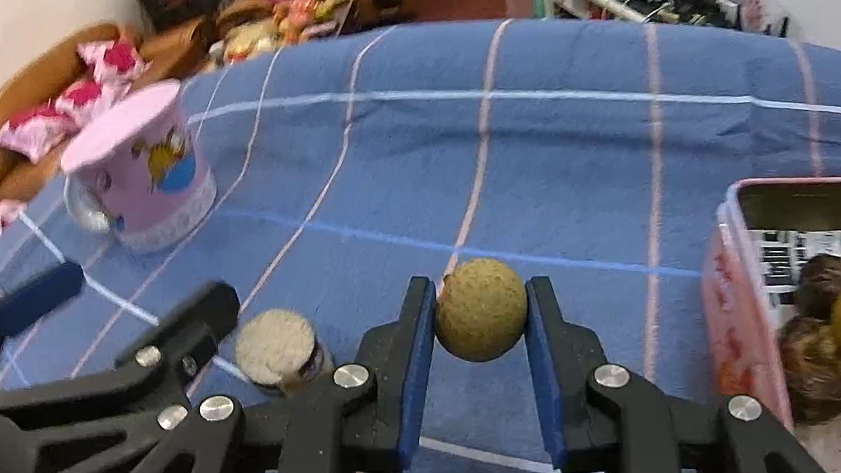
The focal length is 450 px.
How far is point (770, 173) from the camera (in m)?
0.186
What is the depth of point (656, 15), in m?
1.316
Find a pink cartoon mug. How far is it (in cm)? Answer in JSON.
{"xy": [140, 181], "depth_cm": 21.5}
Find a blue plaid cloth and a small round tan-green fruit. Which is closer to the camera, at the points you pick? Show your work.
Blue plaid cloth: at (580, 155), depth ≈ 22.1 cm
Small round tan-green fruit: at (479, 319), depth ≈ 10.6 cm
Compare the depths: 10.6 < 22.1
Closer to the camera: small round tan-green fruit
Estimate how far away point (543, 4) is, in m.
2.338
